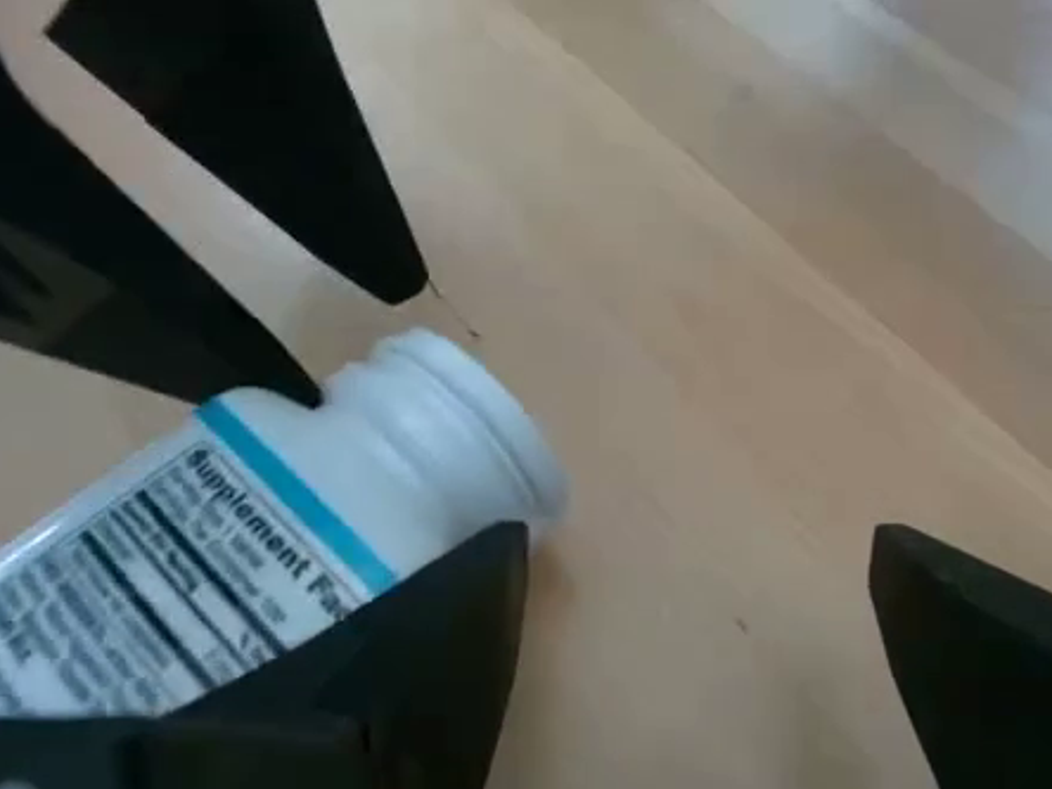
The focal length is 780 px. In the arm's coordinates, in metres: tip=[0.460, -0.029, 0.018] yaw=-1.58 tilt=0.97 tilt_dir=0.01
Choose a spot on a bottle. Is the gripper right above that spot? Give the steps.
Bottle: pixel (287, 505)
Going straight down, the gripper lands at: (698, 627)
Error right in the picture ≈ -0.055 m
Error up in the picture ≈ 0.001 m
Picture right, in the arm's axes = (cos(yaw), sin(yaw)) = (cos(-1.58), sin(-1.58)) = (-0.009, -1.000)
Picture up, in the arm's axes = (-sin(yaw), cos(yaw)) = (1.000, -0.009)
Move = error right * picture right + error up * picture up = -0.055 * (-0.009, -1.000) + 0.001 * (1.000, -0.009) = (0.001, 0.055) m
Target = tip + move = (0.460, -0.029) + (0.001, 0.055) = (0.461, 0.026) m
Length of the move = sqrt(0.001^2 + 0.055^2) = 0.055 m
Lined up (within 0.02 m)? 0.055 >= 0.02, so no
